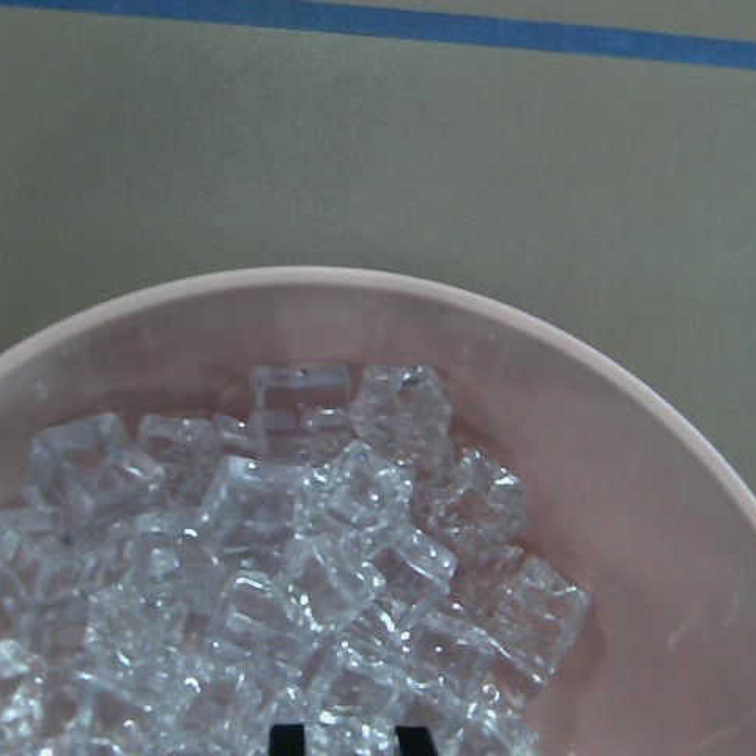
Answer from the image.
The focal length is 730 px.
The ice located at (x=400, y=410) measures 0.9 in across.
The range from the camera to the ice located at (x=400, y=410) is 6.8 in.
